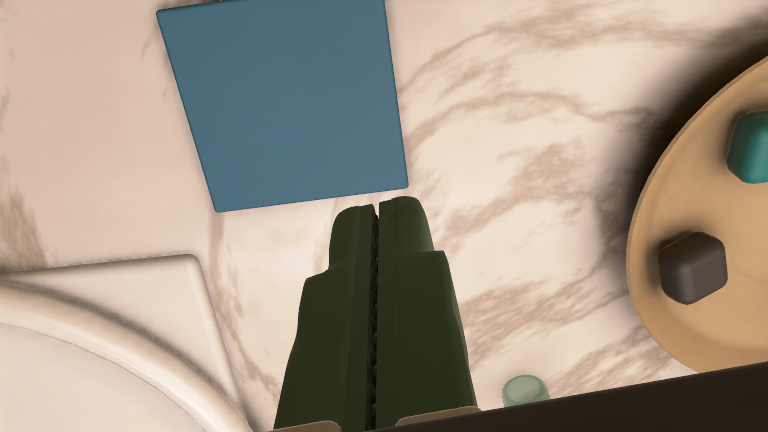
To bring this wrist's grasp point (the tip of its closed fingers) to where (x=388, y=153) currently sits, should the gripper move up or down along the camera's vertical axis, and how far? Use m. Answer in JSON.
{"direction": "up", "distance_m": 0.038}

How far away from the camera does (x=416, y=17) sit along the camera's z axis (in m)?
0.290

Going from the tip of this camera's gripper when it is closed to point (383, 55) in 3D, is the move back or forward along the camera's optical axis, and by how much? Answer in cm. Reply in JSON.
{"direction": "forward", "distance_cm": 14.1}

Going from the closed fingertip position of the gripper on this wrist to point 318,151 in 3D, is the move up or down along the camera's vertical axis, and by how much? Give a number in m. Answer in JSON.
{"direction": "up", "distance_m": 0.039}

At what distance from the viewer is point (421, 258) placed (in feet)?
0.387

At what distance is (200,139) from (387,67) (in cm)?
10.6

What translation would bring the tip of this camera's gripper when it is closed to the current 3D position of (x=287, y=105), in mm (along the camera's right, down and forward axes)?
(-50, -62, 152)

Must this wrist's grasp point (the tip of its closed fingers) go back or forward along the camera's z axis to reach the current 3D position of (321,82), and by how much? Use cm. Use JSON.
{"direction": "forward", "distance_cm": 14.7}

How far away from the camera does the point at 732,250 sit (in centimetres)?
34.2

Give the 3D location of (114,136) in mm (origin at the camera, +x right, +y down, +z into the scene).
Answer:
(-144, -43, 318)

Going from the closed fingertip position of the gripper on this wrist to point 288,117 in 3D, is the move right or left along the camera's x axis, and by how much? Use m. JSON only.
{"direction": "left", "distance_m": 0.050}

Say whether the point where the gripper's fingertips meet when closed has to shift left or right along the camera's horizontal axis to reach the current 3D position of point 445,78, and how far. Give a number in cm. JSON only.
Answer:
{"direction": "right", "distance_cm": 3.1}

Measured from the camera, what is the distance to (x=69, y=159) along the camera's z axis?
1.061 feet

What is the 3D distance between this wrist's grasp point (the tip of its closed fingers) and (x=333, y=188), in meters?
0.177

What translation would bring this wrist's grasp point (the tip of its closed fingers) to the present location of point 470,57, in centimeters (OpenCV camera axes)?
(4.3, -8.5, 14.6)

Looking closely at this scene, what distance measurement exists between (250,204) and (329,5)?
116mm

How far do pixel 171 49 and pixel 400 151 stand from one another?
0.411ft

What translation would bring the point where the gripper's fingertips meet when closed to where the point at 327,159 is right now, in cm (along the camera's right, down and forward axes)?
(-3.1, -3.5, 16.6)

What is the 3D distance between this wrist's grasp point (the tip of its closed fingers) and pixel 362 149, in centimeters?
16.9

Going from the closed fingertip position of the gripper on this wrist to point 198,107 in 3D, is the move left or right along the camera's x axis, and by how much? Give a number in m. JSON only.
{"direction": "left", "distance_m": 0.096}
